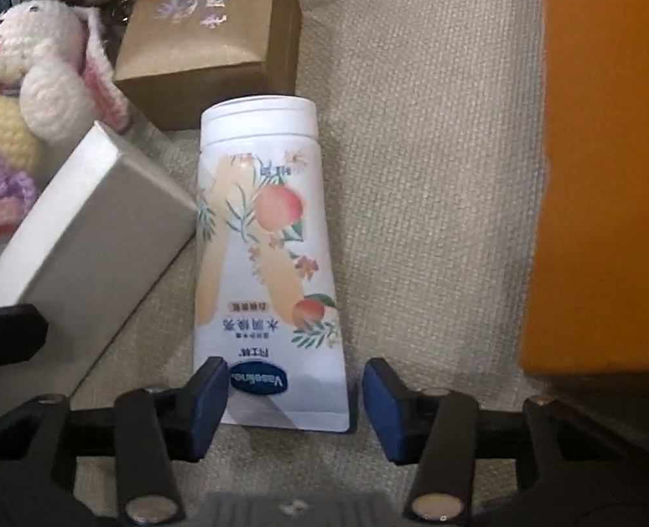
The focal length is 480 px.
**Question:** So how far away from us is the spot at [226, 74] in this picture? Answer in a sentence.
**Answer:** I'd estimate 14.8 cm.

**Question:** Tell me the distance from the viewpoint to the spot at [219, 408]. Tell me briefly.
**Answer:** About 11.4 cm from the camera.

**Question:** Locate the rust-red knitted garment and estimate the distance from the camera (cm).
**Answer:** I can't tell, because I don't see any rust-red knitted garment.

